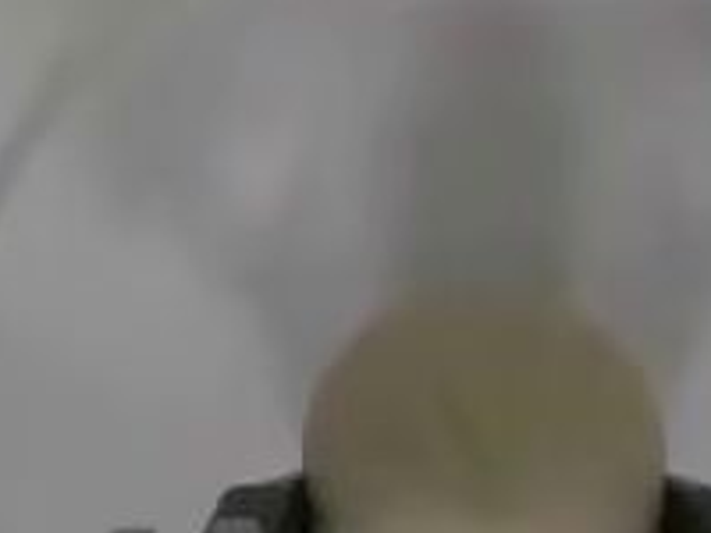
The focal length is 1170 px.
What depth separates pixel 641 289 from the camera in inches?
11.67

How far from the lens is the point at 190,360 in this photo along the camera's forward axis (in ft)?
0.96

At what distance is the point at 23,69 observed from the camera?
0.30m

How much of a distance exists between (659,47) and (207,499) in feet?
0.52

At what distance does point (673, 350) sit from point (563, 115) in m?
0.07

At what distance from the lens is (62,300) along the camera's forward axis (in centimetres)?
28.3

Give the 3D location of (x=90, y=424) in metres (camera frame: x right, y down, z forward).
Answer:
(-0.064, 0.038, 0.290)

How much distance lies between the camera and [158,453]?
29.2cm

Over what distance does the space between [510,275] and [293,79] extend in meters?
0.07

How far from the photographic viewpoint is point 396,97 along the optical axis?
285mm

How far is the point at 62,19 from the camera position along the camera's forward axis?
299 mm

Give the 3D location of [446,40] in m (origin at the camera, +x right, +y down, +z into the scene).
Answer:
(0.022, -0.055, 0.281)

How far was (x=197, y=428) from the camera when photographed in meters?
0.29

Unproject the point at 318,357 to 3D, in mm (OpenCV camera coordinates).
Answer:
(-9, 23, 295)

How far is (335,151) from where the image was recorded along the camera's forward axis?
28.7 centimetres

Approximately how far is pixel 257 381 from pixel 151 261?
4.0cm
